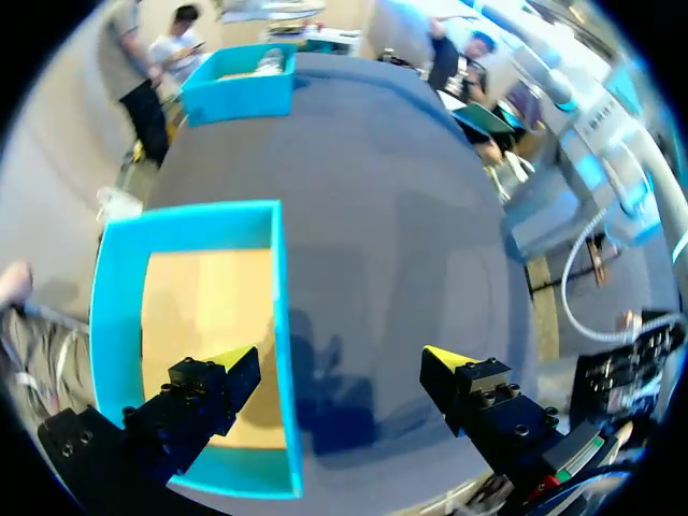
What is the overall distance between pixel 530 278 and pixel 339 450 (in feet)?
7.084

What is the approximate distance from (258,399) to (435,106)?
3.608 feet

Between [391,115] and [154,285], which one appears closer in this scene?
[154,285]

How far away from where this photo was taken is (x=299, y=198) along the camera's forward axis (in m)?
0.441

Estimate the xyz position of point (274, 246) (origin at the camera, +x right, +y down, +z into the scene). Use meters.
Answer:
(-0.077, -0.019, 0.251)

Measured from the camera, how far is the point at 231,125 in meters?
0.486

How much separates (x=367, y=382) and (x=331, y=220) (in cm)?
30.4

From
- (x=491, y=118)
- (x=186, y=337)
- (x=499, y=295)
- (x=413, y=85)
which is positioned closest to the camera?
(x=186, y=337)

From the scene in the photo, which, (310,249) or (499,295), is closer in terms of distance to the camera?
(310,249)

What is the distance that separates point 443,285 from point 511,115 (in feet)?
8.998

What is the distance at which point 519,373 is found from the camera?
0.404 m

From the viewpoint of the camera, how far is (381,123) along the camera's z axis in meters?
0.589

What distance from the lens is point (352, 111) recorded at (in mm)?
585

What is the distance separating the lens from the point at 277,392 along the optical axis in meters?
0.312

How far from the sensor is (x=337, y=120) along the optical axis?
553mm

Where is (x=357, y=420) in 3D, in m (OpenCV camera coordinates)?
(0.026, 0.270, 0.320)

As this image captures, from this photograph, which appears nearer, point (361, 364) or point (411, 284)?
point (361, 364)

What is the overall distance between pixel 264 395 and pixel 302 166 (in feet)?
1.514

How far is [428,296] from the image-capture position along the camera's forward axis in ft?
1.386

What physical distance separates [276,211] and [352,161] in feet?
1.030

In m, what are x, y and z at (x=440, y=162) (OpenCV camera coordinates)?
(0.287, -0.292, 0.574)

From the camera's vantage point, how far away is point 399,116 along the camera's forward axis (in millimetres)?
625

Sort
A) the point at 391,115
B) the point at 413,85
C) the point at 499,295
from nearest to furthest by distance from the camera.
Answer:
the point at 499,295 < the point at 391,115 < the point at 413,85
